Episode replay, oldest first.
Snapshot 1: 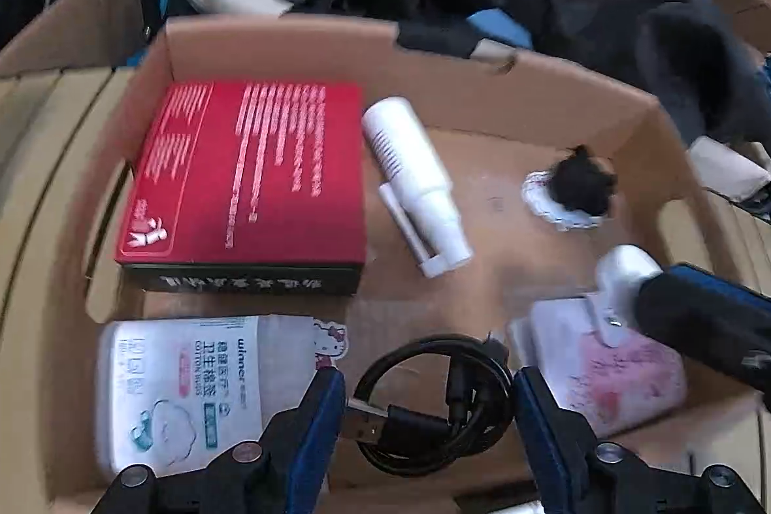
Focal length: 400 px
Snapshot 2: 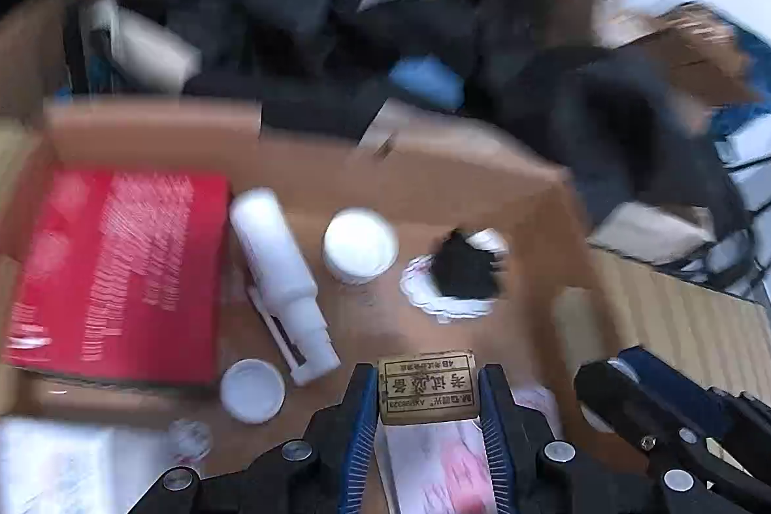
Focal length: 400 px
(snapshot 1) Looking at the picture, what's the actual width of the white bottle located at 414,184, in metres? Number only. 0.035
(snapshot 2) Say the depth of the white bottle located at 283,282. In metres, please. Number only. 0.181
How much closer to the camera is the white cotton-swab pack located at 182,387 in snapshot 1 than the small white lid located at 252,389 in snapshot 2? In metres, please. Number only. 0.058
